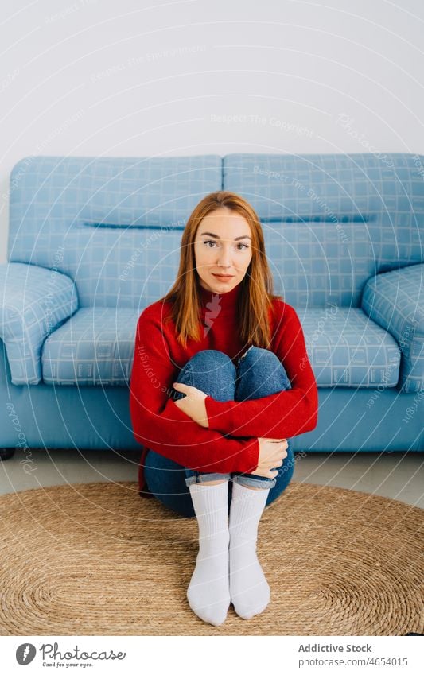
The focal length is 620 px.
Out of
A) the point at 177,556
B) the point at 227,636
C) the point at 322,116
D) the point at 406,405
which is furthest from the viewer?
the point at 322,116

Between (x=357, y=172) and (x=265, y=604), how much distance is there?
1.39 m

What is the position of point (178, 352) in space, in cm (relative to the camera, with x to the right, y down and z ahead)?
(-7, 3, 129)

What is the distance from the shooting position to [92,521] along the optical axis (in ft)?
4.78

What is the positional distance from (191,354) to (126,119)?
1081 mm

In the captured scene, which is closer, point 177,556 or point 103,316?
point 177,556

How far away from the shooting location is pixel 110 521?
1.45 metres

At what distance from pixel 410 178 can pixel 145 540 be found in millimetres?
1407

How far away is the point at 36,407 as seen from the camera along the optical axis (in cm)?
164

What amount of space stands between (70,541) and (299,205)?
123 centimetres

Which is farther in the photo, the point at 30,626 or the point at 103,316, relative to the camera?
the point at 103,316

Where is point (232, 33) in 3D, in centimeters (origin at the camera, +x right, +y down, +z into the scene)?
(6, -92, 187)

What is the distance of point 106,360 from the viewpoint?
1558mm

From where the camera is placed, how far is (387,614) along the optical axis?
1153 millimetres

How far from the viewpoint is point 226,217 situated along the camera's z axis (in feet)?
3.96

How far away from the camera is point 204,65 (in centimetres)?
192

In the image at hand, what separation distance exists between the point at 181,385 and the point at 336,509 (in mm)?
584

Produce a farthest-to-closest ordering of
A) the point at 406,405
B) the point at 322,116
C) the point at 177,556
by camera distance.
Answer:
1. the point at 322,116
2. the point at 406,405
3. the point at 177,556

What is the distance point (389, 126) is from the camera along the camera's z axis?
2074mm

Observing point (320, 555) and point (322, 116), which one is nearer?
point (320, 555)

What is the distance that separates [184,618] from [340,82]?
5.40 ft

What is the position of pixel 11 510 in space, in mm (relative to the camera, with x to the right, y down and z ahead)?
(-490, 422, 1506)

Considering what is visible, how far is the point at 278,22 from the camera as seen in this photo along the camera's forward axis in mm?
1869
